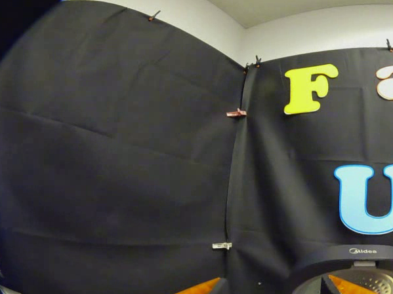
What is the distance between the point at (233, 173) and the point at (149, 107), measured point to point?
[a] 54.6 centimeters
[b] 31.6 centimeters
a
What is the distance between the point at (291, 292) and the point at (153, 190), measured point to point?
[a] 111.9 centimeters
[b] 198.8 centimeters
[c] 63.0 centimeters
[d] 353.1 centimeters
c
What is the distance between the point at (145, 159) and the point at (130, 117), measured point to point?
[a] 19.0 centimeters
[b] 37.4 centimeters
a
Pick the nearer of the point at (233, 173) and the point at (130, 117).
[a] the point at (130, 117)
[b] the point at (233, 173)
a
